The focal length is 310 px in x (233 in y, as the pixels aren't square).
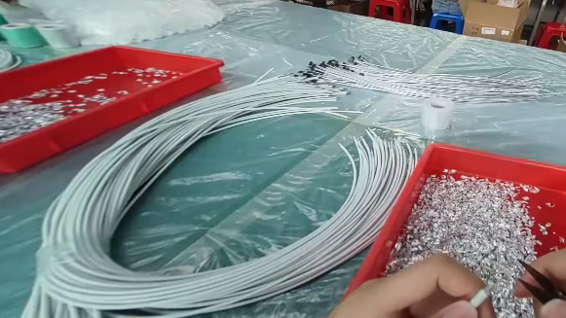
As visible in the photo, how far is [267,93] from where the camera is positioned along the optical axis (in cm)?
71.9

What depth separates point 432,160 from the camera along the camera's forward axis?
468 millimetres

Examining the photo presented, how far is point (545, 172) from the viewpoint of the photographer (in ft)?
1.245

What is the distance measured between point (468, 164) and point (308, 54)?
63.9 cm

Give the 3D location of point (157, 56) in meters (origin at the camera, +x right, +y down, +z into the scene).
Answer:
(-0.276, -0.324, 0.919)

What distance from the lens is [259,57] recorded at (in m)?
0.909

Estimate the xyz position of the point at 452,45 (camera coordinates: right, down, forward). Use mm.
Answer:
(477, -472, 861)

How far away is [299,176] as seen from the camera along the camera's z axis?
0.541 meters

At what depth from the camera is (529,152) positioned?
0.445m

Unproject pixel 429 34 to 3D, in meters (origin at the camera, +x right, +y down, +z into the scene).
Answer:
(0.429, -0.562, 0.946)

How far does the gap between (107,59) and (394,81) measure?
63.5cm

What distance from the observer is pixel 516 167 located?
1.316ft

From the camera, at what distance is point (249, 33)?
3.548 ft

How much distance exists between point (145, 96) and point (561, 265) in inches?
28.74

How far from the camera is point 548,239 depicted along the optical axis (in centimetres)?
33.8

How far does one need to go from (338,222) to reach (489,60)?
733 mm
